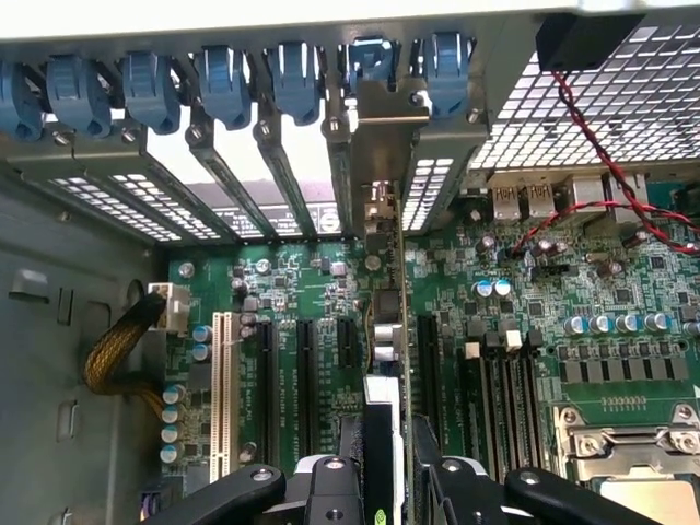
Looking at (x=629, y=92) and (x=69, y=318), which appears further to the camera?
(x=69, y=318)

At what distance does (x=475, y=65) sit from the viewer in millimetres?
120

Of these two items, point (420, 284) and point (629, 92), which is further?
point (420, 284)

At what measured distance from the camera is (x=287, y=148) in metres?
0.134

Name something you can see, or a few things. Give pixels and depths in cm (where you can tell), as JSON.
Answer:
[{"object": "green motherboard", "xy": [295, 273], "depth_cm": 23.0}, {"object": "gpu", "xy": [385, 328]}, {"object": "processor socket", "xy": [630, 447], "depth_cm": 20.3}]

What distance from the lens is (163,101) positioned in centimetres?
11.6

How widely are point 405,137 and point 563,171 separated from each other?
0.114 meters

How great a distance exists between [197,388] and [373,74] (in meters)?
0.172

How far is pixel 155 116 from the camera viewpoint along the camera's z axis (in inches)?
4.68

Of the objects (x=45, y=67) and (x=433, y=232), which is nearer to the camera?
(x=45, y=67)

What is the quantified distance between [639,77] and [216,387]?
0.209 m

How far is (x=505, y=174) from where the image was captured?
0.672 ft

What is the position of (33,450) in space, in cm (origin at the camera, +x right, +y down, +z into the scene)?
(-10.7, 6.2, 14.4)

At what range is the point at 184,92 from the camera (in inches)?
4.86

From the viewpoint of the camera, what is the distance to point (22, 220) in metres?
0.142

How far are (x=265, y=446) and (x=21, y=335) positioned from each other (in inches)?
4.63

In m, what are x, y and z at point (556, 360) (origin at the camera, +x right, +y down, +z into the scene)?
(0.105, 0.047, 0.217)

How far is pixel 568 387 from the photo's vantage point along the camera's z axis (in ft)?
0.703
